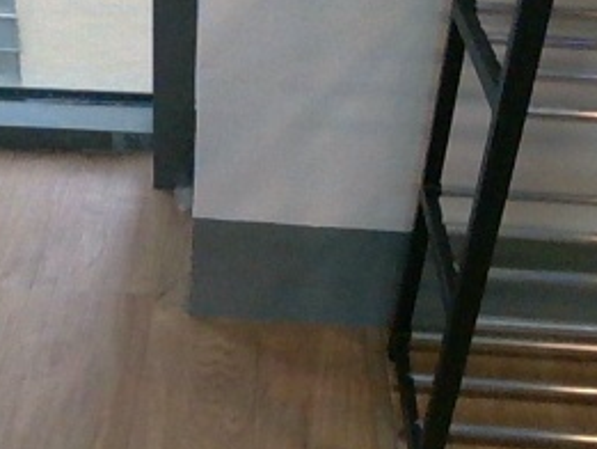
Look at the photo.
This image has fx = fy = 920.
Q: please estimate depth for the spot at pixel (17, 225)
Tell me briefly.
A: Around 104 cm.
Q: Length of the straight line joining the spot at pixel (40, 140) and the spot at pixel (56, 418)? Tell me briefly.
A: That's roughly 55 cm.
Q: What is the Euclidean distance between the spot at pixel (149, 413) and the spot at pixel (65, 239)? Tell me briefly.
A: About 31 cm.
Q: What distance separates the spot at pixel (149, 413) from the camera? Tell me briefly.
A: 78 cm from the camera.
Q: I want to know how far the spot at pixel (559, 408) is from the camera. Tell me briefly.
A: Looks like 82 cm.
Q: Estimate the distance from the camera to the spot at pixel (65, 239). Tell me briefly.
A: Depth: 102 cm.
Q: From this vantage point, how far off is the spot at pixel (40, 140)? Tell me briefly.
A: 122 cm.
Q: Could you estimate how far the spot at pixel (56, 418) is from the camera? Tell me briefly.
A: Approximately 77 cm.
